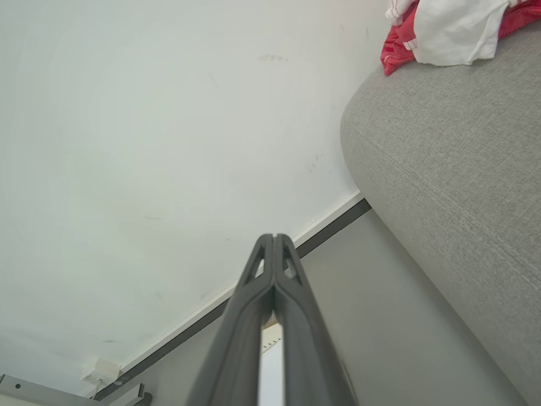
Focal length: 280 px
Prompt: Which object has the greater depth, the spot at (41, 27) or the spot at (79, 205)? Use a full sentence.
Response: From the camera's viewpoint, the farther of the spot at (41, 27) and the spot at (79, 205) is the spot at (79, 205).

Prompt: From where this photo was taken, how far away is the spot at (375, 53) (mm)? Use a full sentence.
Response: The spot at (375, 53) sits 529 millimetres from the camera.

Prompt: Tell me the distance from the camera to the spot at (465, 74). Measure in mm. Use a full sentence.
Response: The camera depth at the spot at (465, 74) is 249 millimetres.

